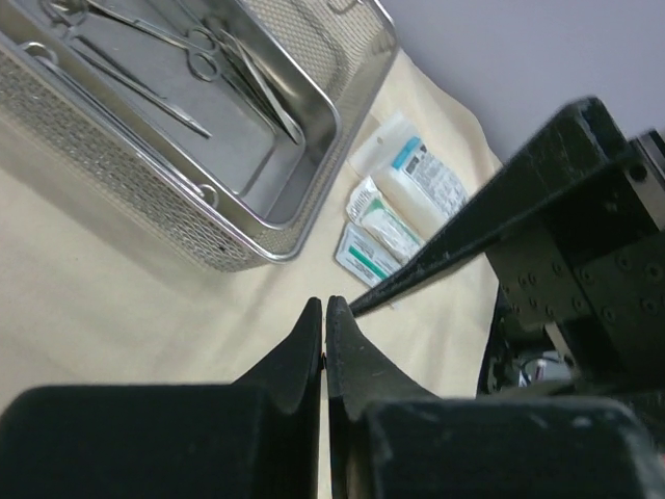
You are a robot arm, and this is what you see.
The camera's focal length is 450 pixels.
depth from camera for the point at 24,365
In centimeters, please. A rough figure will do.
24

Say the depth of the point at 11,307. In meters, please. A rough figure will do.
0.24

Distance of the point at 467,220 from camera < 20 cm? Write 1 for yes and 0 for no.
1

